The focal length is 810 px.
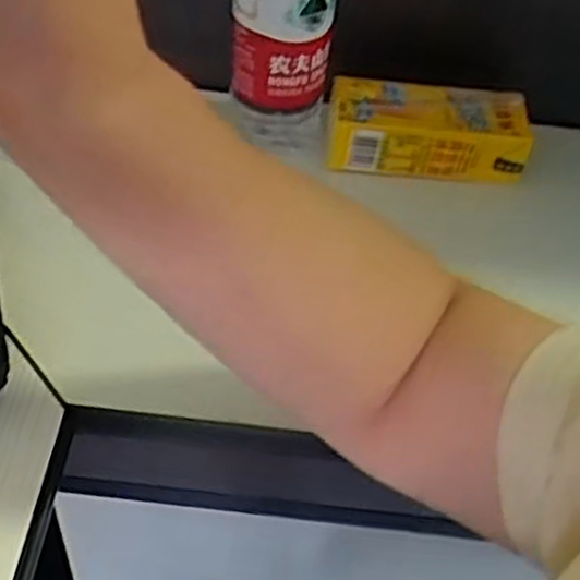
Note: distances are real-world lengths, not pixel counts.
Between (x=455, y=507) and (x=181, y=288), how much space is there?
0.553 ft

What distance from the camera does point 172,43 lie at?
564 mm

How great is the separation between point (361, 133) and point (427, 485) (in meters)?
0.262

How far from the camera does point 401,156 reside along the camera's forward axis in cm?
54.8

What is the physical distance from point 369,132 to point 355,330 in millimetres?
258

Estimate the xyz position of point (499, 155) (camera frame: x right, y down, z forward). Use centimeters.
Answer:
(13.8, -8.9, 55.1)

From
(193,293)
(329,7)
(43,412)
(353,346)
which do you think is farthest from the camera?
(329,7)

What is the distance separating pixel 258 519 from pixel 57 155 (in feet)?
1.264

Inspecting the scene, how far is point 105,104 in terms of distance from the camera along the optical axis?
20.5 centimetres

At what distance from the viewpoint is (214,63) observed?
0.602 m

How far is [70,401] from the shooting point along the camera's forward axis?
1.348 ft

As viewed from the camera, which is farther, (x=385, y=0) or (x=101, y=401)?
(x=385, y=0)

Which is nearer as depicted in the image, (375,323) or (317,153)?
(375,323)

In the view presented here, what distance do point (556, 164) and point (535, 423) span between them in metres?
0.371

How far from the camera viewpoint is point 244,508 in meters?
0.536

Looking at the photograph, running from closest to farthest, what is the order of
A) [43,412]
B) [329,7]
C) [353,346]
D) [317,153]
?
[353,346]
[43,412]
[329,7]
[317,153]

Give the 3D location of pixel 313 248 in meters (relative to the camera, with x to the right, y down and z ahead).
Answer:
(0.008, -0.015, 0.300)

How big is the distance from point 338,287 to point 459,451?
96 mm

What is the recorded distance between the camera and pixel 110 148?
0.702ft

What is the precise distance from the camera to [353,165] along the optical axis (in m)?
0.557

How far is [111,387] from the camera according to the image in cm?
42.3

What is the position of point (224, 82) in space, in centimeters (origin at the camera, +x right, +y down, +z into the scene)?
(-5.0, -15.6, 61.8)
